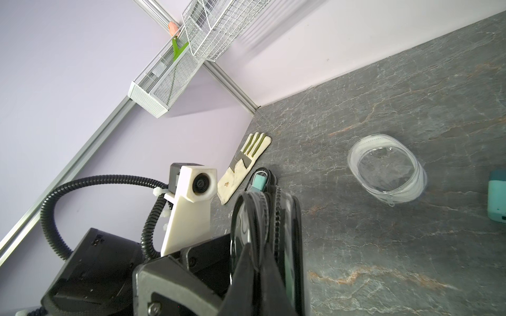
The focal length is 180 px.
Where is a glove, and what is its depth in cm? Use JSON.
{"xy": [257, 143], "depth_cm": 60.1}
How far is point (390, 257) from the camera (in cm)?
22.8
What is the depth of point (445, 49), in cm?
32.0
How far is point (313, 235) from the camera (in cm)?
31.3
